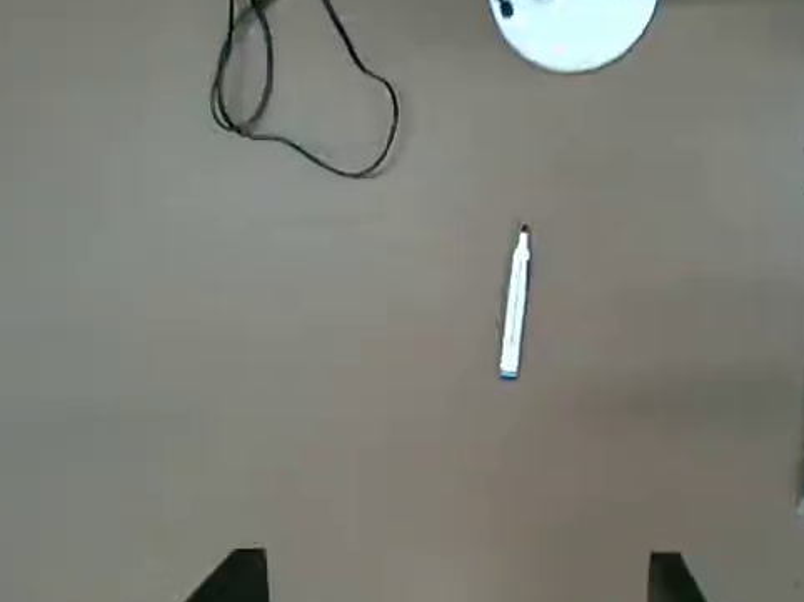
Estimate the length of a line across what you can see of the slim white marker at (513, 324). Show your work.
True span ≈ 13.8 cm
Edge pixels: (508, 379), (524, 225)
Apparent span = sqrt((524 - 508)^2 + (379 - 225)^2) = 155 px
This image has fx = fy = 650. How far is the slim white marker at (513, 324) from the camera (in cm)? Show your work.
Depth = focal length * true span / apparent span = 650 * 13.8 / 155 = 57.9 cm
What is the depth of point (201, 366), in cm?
59.8
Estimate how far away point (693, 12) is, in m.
0.53
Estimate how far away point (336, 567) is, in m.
0.62
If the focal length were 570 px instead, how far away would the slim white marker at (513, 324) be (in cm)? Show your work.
Depth = focal length * true span / apparent span = 570 * 13.8 / 155 = 50.7 cm
